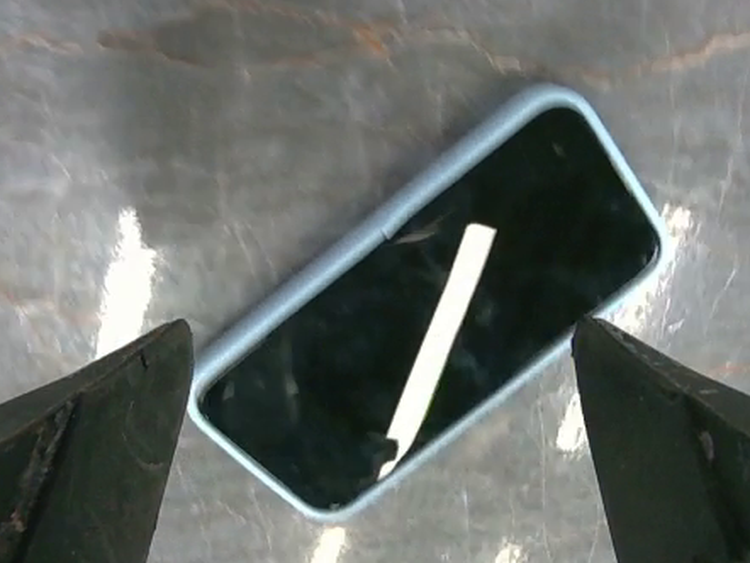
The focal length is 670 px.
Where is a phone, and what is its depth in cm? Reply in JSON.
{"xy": [460, 287], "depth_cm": 20.3}
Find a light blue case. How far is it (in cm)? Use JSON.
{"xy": [528, 104], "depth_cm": 18.8}
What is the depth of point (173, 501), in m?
0.22
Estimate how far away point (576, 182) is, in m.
0.20
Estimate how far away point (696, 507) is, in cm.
8.9
